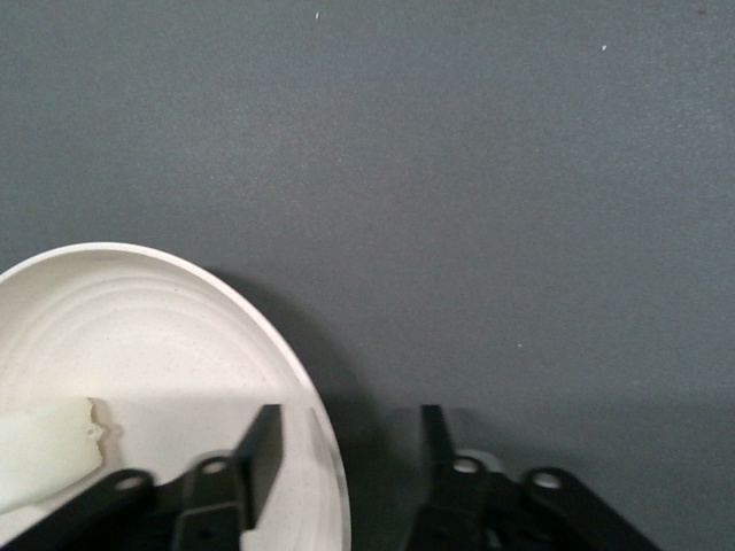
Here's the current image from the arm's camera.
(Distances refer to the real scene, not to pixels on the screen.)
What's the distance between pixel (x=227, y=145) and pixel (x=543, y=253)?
13.3 cm
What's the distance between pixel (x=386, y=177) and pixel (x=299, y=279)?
5.3 cm
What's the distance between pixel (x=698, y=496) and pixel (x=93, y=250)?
23.2 cm
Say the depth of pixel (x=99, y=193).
19.7 cm
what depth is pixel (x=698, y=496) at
15.2 cm
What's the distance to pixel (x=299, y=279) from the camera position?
18.0 cm
